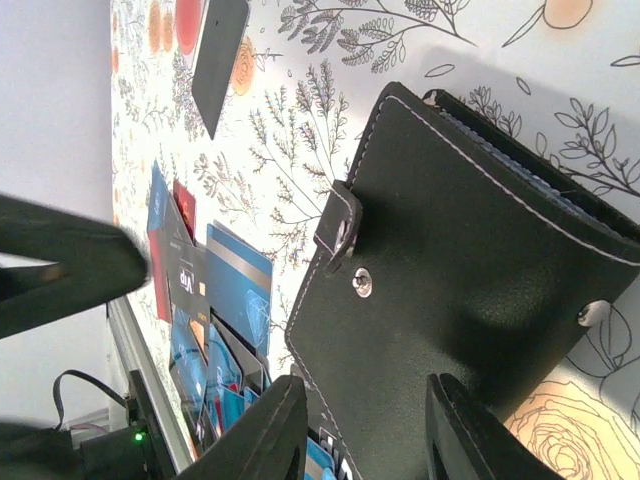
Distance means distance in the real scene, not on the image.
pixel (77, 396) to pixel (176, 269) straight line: 56.4 cm
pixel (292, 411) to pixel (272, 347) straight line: 14.8 cm
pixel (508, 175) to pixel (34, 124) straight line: 62.3 cm
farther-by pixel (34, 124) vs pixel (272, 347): 33.2 cm
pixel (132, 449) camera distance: 44.7 cm
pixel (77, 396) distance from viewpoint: 76.4 cm
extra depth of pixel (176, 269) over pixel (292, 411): 27.0 cm
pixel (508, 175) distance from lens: 8.2 cm
